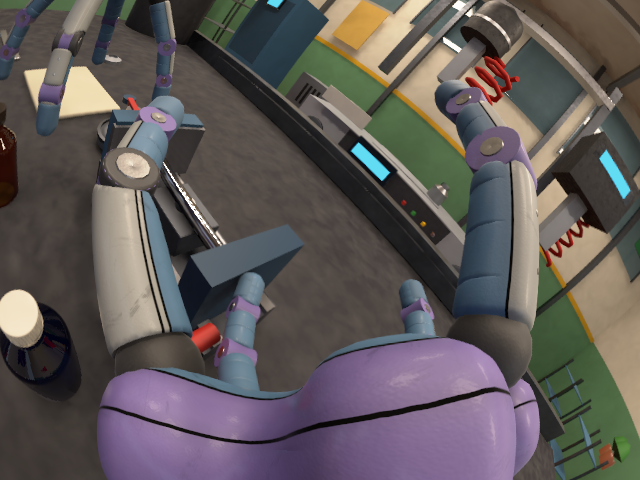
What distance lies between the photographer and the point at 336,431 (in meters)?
0.03

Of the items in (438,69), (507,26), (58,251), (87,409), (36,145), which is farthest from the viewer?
(438,69)

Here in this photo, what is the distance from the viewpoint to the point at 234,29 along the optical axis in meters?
4.13

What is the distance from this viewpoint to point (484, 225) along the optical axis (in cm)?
6.1

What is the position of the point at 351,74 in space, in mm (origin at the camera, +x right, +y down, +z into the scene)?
(595, -3128, 4406)

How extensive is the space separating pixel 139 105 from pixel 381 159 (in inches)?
76.75

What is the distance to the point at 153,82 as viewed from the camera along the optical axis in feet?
2.03

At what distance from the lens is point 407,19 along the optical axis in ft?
11.88

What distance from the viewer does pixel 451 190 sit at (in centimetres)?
411.9

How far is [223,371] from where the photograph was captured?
0.14 metres

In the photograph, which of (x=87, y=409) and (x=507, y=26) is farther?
(x=507, y=26)

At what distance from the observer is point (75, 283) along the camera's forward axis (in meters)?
0.21

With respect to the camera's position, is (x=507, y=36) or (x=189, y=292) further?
(x=507, y=36)

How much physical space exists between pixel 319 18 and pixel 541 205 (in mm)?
4275

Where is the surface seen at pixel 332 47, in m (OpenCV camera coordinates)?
(0.248, -3.817, 4.392)

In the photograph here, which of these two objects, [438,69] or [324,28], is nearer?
[438,69]

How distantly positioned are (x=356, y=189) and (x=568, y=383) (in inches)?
226.78

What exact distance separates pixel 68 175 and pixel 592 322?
6.56 m

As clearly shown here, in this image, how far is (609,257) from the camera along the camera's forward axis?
280.6 centimetres

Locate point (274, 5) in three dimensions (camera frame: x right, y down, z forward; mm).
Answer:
(-444, -2287, 1897)

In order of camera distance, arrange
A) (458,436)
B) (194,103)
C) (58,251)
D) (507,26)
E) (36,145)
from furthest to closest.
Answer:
(507,26)
(194,103)
(36,145)
(58,251)
(458,436)

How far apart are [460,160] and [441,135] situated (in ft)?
1.73

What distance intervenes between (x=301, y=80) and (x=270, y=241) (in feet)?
12.12
